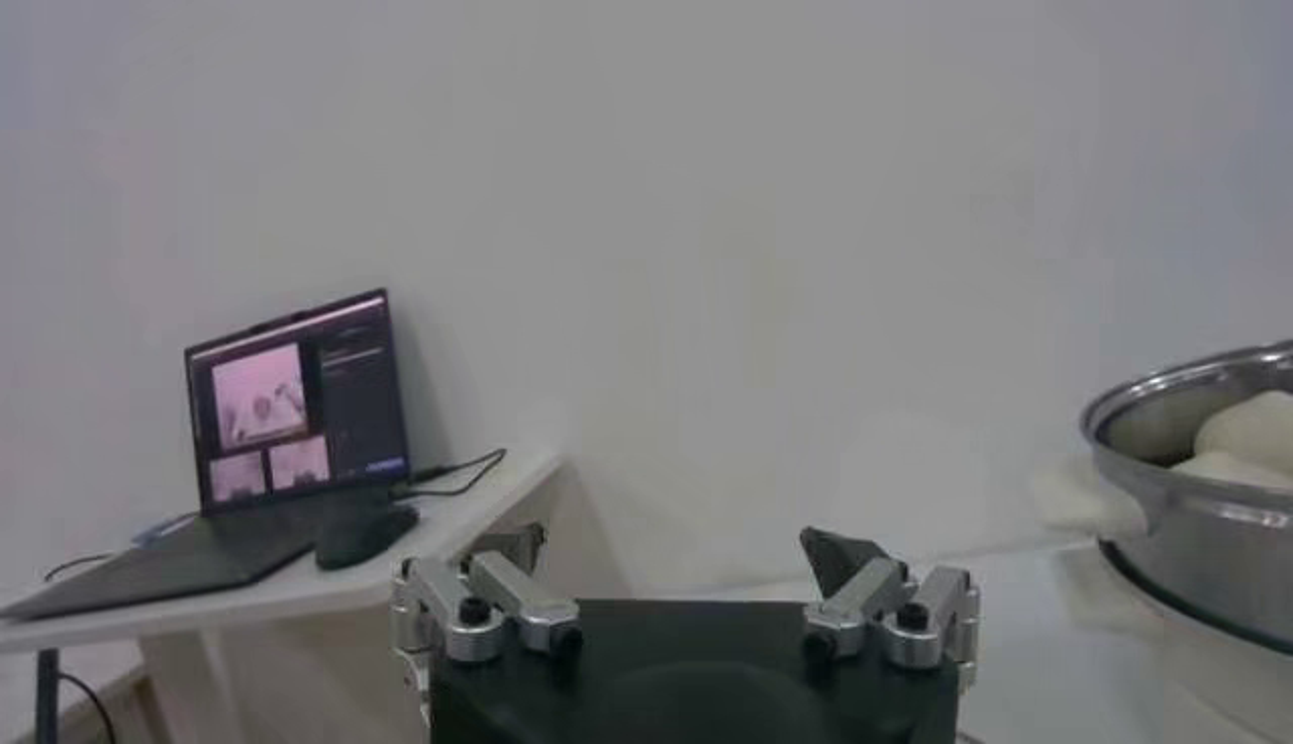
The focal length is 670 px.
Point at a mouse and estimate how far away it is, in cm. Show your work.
Position in the image: (360, 532)
Opposite edges: (316, 550), (418, 516)
Size in the image = sqrt((418 - 316)**2 + (550 - 516)**2) = 108 px
Actual size ~ 9.7 cm
Distance from the camera = focal length * actual size / size in the image = 670 * 9.7 / 108 = 60.2 cm
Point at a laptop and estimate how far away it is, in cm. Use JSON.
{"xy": [293, 387], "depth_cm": 89.8}
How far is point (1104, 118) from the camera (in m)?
0.629
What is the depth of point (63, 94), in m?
0.982
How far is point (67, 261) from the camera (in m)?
1.032
